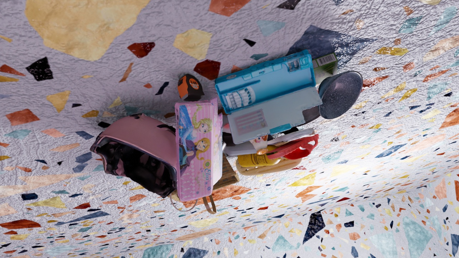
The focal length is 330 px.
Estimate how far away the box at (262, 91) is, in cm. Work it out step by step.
Edge pixels: (223, 109), (315, 81)
Real size ≈ 22.7 cm
Size in pixels = √((315 − 223)² + (109 − 81)²) = 96 px
Distance = focal length × real size ÷ size in pixels = 330 × 22.7 ÷ 96 = 78.0 cm
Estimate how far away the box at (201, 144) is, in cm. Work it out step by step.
Edge pixels: (198, 101), (200, 197)
Real size ≈ 22.4 cm
Size in pixels = √((200 − 198)² + (197 − 101)²) = 96 px
Distance = focal length × real size ÷ size in pixels = 330 × 22.4 ÷ 96 = 77.0 cm
